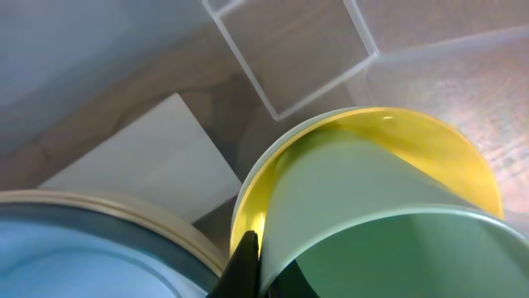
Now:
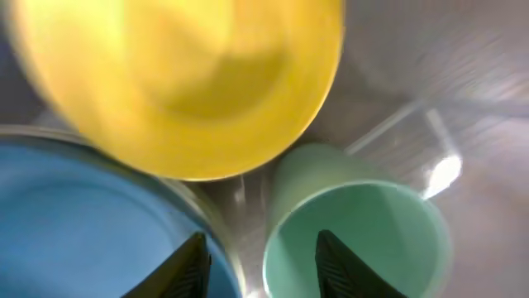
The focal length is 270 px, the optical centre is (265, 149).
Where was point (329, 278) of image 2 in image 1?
on the gripper
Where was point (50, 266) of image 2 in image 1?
out of view
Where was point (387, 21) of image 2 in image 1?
hidden
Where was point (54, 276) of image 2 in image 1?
out of view
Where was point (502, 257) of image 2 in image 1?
out of view
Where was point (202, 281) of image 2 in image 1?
on the gripper
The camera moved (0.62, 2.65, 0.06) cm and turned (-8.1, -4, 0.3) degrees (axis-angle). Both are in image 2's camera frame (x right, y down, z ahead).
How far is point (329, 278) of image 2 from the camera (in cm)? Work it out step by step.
Same point in image 1: it moves with the camera, so can't triangulate
Estimated depth ≈ 7.8 cm
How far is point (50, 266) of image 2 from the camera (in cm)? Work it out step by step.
Same point in image 1: out of view, so can't triangulate
Estimated depth ≈ 18.1 cm
